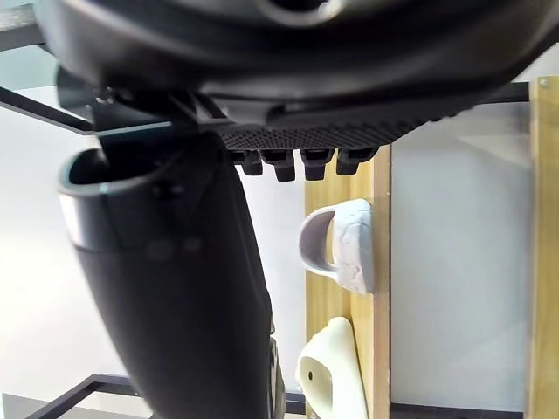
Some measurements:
<question>In terms of depth, which comes first from the camera: pixel (246, 74) or pixel (546, 389)?
a. pixel (246, 74) b. pixel (546, 389)</question>
<answer>a</answer>
<question>distance camera pixel (258, 298)
a. 1.7 inches b. 2.5 inches c. 5.5 inches d. 3.7 inches</question>
<answer>b</answer>
<question>From the viewpoint of this shot, is pixel (332, 107) under 3 inches away?
a. No b. Yes</question>
<answer>b</answer>
<question>Pixel (332, 107) to pixel (396, 43), how far?</question>
<answer>0.6 inches.</answer>
<question>Is it pixel (523, 380) or pixel (396, 43) that's closer to the camera?
a. pixel (523, 380) b. pixel (396, 43)</question>
<answer>b</answer>
